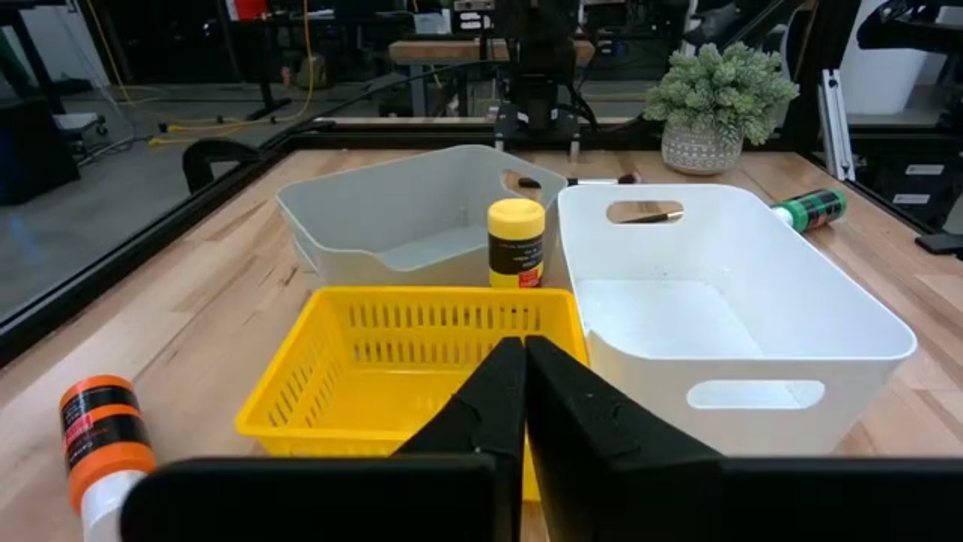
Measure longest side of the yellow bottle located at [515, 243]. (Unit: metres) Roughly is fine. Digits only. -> 0.05
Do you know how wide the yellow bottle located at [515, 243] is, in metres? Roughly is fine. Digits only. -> 0.03
